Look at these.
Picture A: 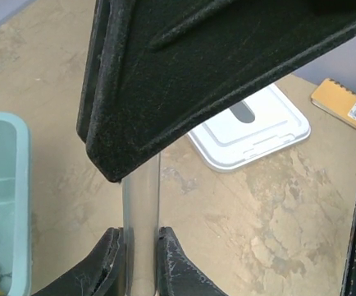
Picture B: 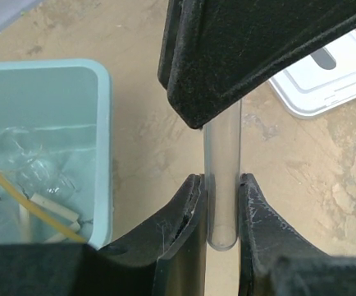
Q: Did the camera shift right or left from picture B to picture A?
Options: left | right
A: right
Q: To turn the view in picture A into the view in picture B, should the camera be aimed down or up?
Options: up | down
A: down
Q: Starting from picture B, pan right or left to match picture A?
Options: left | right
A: right
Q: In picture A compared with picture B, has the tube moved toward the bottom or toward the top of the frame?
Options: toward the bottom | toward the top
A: toward the bottom
